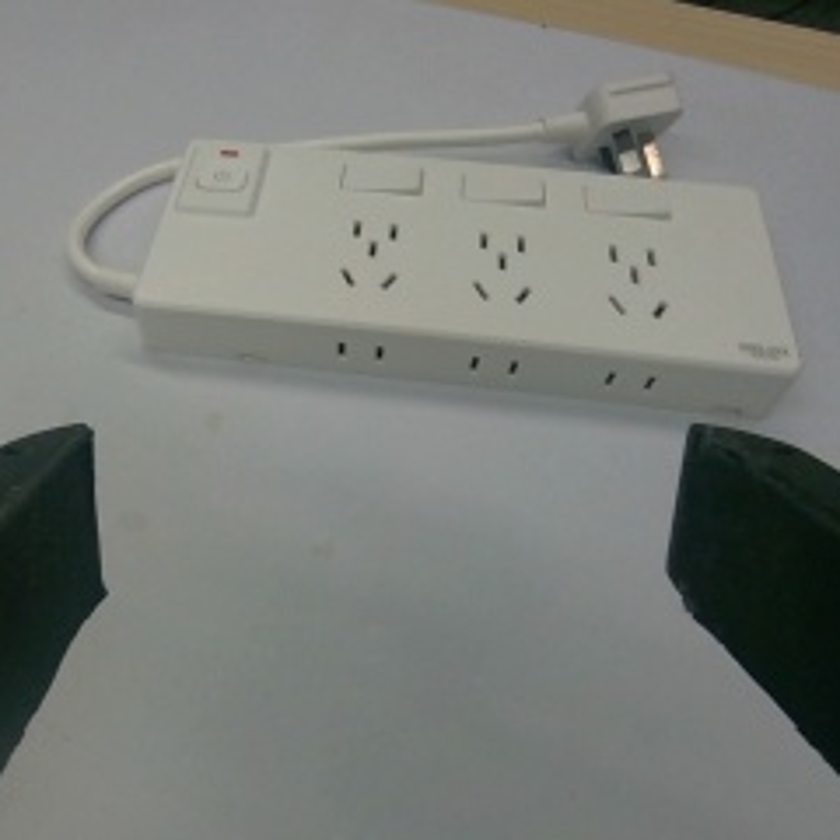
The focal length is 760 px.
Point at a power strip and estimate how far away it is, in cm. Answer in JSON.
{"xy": [435, 271], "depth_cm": 25.5}
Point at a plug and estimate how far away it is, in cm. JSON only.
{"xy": [631, 110], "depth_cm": 29.0}
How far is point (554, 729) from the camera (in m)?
0.198
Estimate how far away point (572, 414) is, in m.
0.252
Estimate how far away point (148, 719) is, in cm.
19.9
